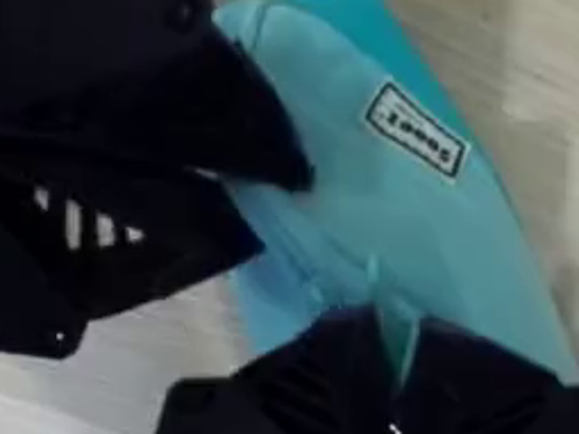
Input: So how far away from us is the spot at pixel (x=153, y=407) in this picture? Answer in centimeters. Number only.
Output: 33.2
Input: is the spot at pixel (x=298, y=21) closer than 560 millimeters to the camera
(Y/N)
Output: Y
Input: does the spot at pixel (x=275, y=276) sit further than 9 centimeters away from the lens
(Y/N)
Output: Y
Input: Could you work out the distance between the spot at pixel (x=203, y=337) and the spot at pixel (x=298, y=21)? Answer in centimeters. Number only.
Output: 13.9
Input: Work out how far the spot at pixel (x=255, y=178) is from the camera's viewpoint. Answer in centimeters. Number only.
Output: 19.8
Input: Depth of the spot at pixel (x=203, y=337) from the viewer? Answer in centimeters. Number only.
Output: 32.1
